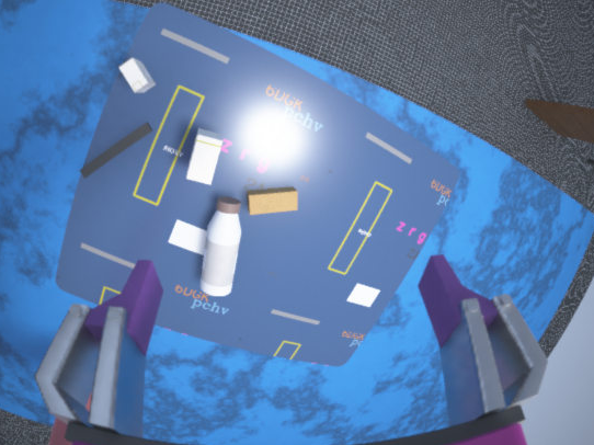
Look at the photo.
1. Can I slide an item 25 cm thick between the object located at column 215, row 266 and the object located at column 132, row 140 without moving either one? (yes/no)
No.
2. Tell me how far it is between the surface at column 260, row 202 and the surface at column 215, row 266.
10 cm.
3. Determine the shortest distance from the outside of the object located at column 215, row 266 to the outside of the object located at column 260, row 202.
1 cm.
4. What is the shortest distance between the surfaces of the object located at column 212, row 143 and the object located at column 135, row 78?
8 cm.
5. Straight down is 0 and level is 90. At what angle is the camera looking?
27 degrees.
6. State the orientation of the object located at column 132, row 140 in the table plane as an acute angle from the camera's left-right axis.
28 degrees.
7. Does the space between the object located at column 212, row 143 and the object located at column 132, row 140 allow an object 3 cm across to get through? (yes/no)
Yes.
